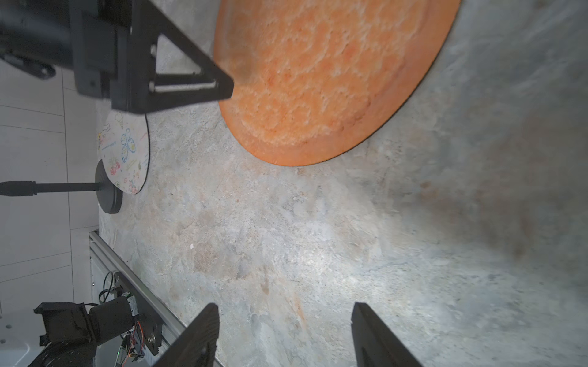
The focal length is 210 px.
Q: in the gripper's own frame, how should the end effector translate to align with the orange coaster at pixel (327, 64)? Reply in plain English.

1.2 in to the right and 3.9 in up in the end effector's frame.

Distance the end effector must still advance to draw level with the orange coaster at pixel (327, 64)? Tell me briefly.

Something like 5.0 in.

